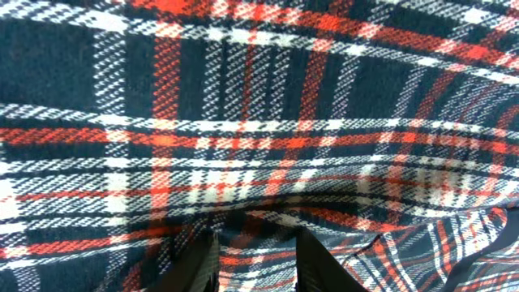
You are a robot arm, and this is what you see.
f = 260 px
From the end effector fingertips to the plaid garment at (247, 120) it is 4.7 centimetres.
